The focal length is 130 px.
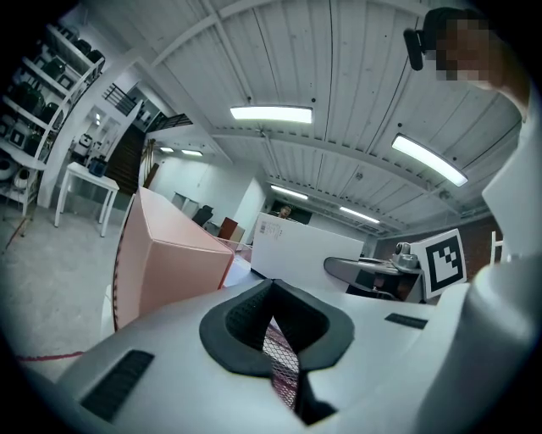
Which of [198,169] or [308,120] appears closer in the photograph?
[308,120]

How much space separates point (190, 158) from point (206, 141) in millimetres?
1329

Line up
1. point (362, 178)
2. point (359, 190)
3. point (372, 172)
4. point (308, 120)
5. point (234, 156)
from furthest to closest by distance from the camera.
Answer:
point (234, 156) → point (359, 190) → point (362, 178) → point (372, 172) → point (308, 120)

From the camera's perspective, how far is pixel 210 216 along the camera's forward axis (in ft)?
9.579

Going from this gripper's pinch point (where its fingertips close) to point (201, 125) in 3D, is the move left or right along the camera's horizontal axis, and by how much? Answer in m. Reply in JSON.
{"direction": "left", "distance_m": 1.603}

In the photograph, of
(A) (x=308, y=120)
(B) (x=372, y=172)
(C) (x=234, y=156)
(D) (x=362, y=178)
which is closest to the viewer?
(A) (x=308, y=120)

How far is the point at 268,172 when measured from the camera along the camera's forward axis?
4010 millimetres

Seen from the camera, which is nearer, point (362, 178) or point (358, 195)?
point (362, 178)

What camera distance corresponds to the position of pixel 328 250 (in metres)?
0.193

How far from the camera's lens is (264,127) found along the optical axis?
7.176ft

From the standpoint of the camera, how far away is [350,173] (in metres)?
2.406

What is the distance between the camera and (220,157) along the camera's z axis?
3917mm

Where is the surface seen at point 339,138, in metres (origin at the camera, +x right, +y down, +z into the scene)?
(1.087, -1.269, 1.742)

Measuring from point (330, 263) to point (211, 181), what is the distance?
4255mm

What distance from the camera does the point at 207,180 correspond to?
378.7 cm

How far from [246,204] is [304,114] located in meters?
2.826

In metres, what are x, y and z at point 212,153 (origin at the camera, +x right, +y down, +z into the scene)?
(-2.061, -2.213, 3.989)

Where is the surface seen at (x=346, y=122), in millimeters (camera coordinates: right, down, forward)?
(1055, -1333, 1410)

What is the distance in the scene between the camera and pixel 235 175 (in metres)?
3.642

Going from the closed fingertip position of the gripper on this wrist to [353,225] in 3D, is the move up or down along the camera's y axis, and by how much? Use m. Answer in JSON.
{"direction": "down", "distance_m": 0.275}

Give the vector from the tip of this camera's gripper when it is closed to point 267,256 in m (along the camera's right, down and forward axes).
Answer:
(-0.017, 0.024, 0.134)

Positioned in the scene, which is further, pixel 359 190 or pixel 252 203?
pixel 252 203

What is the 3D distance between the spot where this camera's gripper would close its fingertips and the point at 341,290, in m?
0.132

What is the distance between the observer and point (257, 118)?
1518 millimetres

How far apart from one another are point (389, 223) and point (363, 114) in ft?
11.331

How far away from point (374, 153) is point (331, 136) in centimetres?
77.0

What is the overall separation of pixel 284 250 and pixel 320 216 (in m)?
4.767
